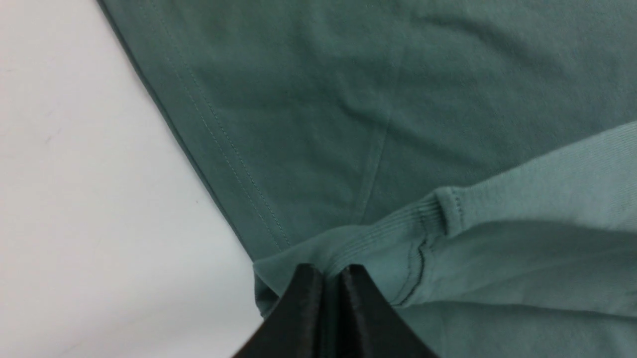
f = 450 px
Operator: What's the z-distance of the surface at (x=162, y=37) from the camera? In cm, please. Answer in a sentence.
Robot: Measured from the camera, the surface at (x=162, y=37) is 21.5 cm away.
Operator: Please compute the straight-line distance between the surface at (x=295, y=104) and the surface at (x=312, y=275). In cm, please. Answer in a sentence.
Robot: Taking depth into account, the surface at (x=295, y=104) and the surface at (x=312, y=275) are 12.7 cm apart.
Operator: Camera-to-surface at (x=619, y=20) range? In cm, please. Answer in a sentence.
Robot: The surface at (x=619, y=20) appears at a camera distance of 20.2 cm.
Operator: Please report the distance between the lens and the surface at (x=326, y=34). In cm, please. Answer in a sentence.
Robot: From the viewpoint of this photo, the surface at (x=326, y=34) is 21.1 cm away.
Operator: Is it the case that the surface at (x=598, y=307) lies farther from the camera than the surface at (x=312, y=275)? (Y/N)
Robot: Y
